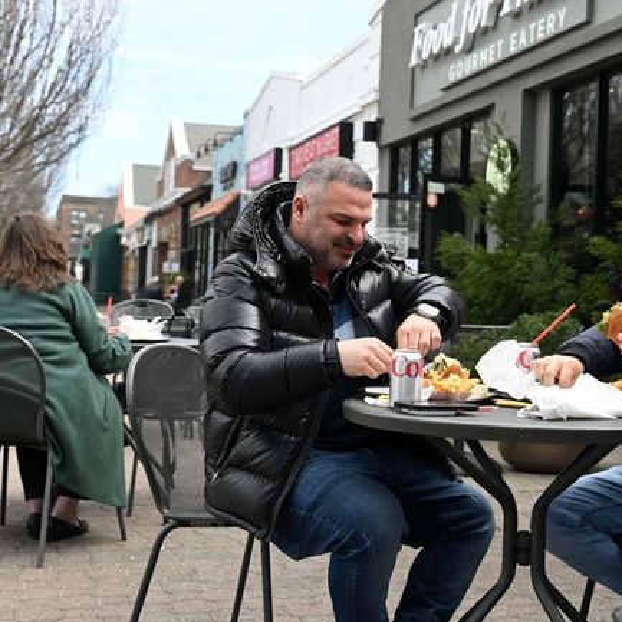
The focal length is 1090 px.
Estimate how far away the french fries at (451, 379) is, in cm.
309.4
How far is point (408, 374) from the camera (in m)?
2.86
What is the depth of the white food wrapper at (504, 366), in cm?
326.8
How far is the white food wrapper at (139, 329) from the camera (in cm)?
644.1
